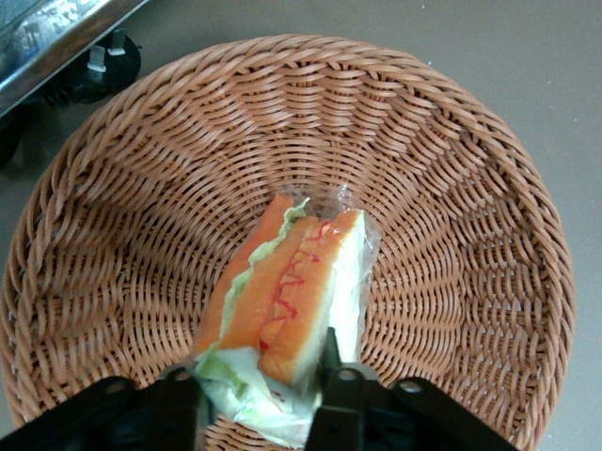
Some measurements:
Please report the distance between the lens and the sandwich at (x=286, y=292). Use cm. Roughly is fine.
14 cm.
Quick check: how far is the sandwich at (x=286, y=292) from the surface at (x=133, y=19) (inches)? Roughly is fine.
8 in.
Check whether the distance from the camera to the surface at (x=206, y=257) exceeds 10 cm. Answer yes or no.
Yes.
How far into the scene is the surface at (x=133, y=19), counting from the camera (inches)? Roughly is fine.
8 in.
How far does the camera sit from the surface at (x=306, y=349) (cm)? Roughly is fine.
12 cm.
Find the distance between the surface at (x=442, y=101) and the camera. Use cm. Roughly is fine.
18 cm.
